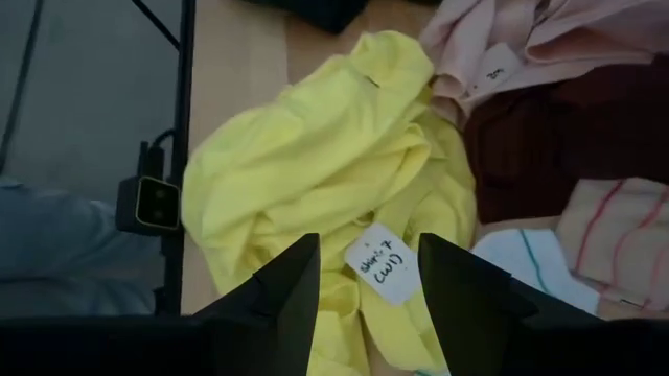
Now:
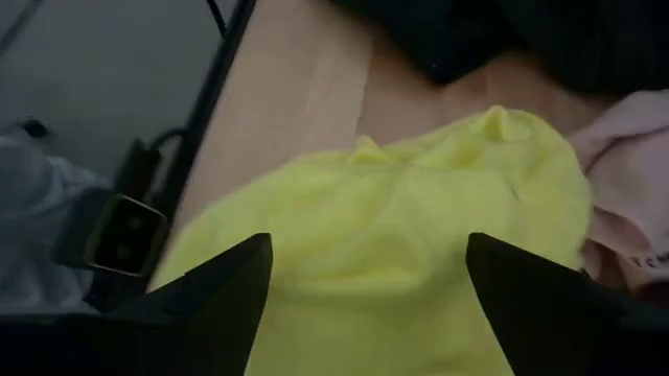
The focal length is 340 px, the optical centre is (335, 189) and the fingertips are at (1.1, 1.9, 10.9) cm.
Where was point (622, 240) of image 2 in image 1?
[450, 88]
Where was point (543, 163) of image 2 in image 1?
[398, 59]
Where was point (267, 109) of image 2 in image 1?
[224, 91]
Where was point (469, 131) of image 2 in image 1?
[351, 54]
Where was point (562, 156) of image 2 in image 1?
[411, 50]
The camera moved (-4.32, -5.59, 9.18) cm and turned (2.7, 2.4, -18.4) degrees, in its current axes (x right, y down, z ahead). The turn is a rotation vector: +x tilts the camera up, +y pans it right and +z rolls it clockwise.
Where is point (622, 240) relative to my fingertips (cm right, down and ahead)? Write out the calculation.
Same point in image 1: (450, 88)
Lens distortion: small
Without the rotation = (450, 88) rotated by (-2.7, -2.4, 18.4) degrees = (456, 144)
Shift in x = 456 - 622 = -166 px
Pixels from centre = 456 - 335 = 121 px
Depth = (focal length * move right - pixels from centre * move ahead) / shift = (340 * (-4.32) - 121 * 9.18) / (-166) = (-1468.8 - 1110.78) / (-166) = -2579.58 / (-166) = 15.5 cm
Right of the camera ≈ 13.3 cm
Down from the camera ≈ 2.4 cm
Offset = (right, down, depth) - fingertips = (13.3, 2.4, 15.5) - (1.1, 1.9, 10.9) = (12.2, 0.5, 4.6) cm
Between the fingers? no
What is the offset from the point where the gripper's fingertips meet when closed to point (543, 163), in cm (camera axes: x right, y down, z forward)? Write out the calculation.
Same point in image 1: (398, 59)
Lens distortion: small
Without the rotation = (398, 59) rotated by (-2.7, -2.4, 18.4) degrees = (417, 101)
Shift in x = 417 - 543 = -126 px
Pixels from centre = 417 - 335 = 82 px
Depth = (focal length * move right - pixels from centre * move ahead) / shift = (340 * (-4.32) - 82 * 9.18) / (-126) = (-1468.8 - 752.76) / (-126) = -2221.56 / (-126) = 17.6 cm
Right of the camera = (x - centre x) * depth / focal length = (543 - 335) * 17.6 / 340 = 10.8 cm
Down from the camera = (y - centre y) * depth / focal length = (163 - 189) * 17.6 / 340 = -1.3 cm
Offset = (right, down, depth) - fingertips = (10.8, -1.3, 17.6) - (1.1, 1.9, 10.9) = (9.7, -3.2, 6.7) cm
Between the fingers? no
